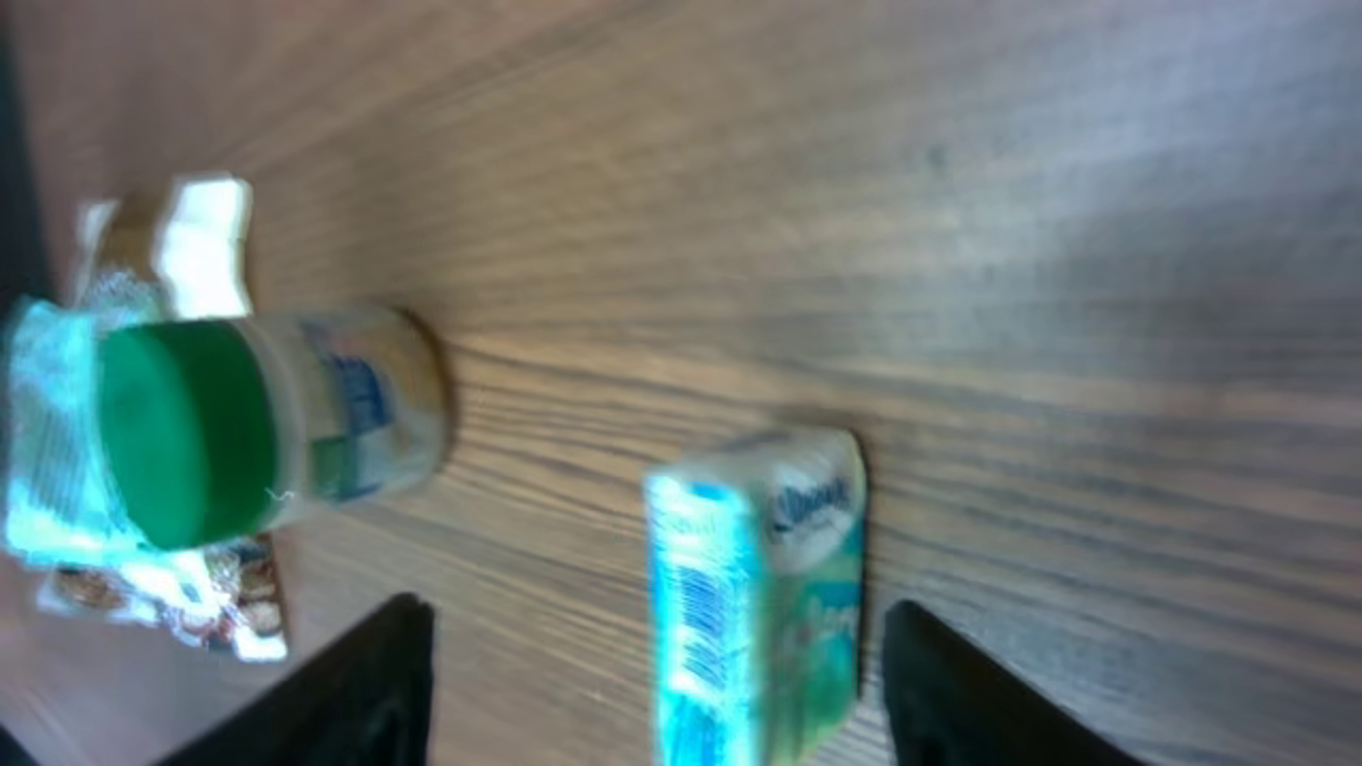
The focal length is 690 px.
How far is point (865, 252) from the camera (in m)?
0.159
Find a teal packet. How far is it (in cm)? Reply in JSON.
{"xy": [758, 503], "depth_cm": 12.7}
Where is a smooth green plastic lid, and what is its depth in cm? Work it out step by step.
Pixel: (186, 415)
Edge pixels: (163, 325), (213, 540)
Size in pixels = √((213 − 163)² + (540 − 325)²) = 221 px
True size ≈ 5.9 cm
Depth = focal length × true size / size in pixels = 690 × 5.9 / 221 = 18.4 cm
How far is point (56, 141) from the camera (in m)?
0.404
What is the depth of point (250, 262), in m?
0.303
